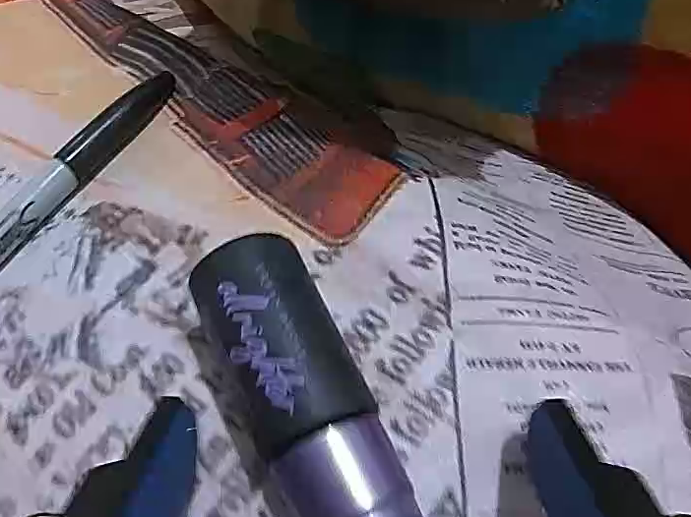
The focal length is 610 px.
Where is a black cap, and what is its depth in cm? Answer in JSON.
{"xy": [267, 321], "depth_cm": 11.2}
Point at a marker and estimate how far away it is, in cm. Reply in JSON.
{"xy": [92, 148], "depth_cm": 17.2}
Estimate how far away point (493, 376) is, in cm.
13.2
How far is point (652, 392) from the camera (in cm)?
12.8
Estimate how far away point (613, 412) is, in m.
0.126
